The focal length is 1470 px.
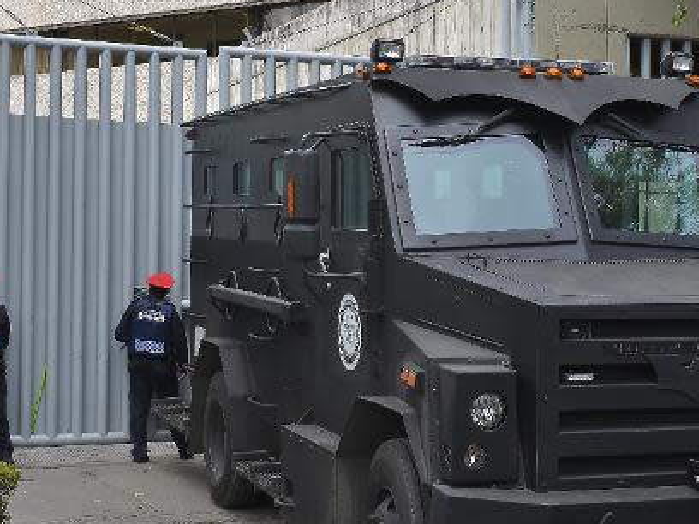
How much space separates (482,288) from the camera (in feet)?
23.7

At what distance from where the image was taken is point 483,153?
8.01 metres

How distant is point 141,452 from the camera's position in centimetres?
1270

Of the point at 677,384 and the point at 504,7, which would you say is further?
the point at 504,7

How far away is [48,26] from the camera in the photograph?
1312 inches

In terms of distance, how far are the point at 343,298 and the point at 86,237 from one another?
5.45m

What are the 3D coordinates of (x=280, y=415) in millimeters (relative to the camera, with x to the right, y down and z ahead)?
(-452, 996, 9556)

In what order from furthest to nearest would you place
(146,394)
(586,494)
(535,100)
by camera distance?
(146,394), (535,100), (586,494)

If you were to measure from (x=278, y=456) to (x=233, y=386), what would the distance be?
0.78 metres

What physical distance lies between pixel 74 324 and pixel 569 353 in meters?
7.29

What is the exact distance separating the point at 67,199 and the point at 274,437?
444 cm

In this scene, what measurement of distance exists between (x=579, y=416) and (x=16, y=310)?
730 cm

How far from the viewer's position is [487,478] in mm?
6841

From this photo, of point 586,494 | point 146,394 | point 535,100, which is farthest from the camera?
point 146,394

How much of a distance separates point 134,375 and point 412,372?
18.4ft

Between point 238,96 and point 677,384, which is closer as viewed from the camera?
point 677,384

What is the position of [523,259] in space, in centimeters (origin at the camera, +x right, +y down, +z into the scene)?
(91, -1, 770)

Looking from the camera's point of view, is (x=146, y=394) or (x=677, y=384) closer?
(x=677, y=384)

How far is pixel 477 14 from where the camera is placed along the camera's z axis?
47.7 ft

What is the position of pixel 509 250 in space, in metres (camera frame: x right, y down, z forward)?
(0.84, -0.06, 7.75)

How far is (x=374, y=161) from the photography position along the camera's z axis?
805 cm

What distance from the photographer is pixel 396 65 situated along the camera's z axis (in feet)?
26.9

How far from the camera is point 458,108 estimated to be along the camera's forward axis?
8.17 metres
